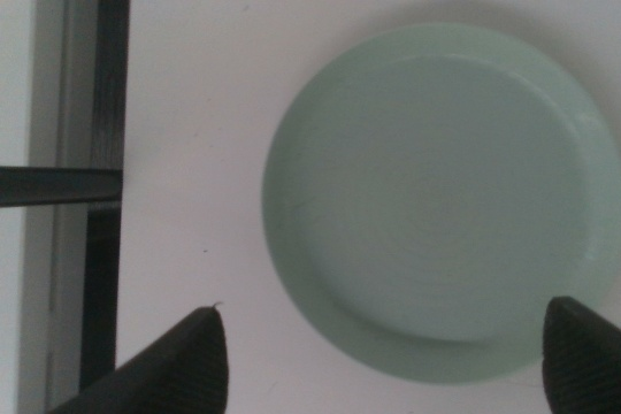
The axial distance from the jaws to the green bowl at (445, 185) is 0.167 m.
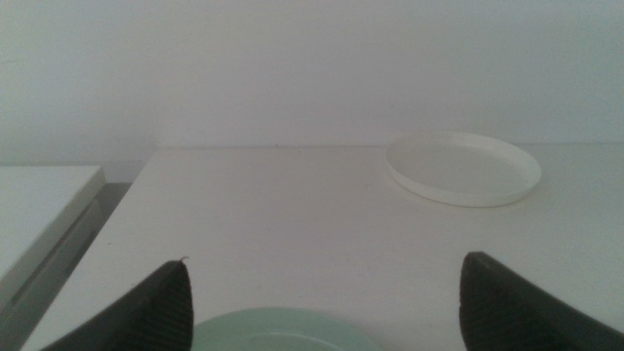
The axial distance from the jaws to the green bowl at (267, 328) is 0.171 m.
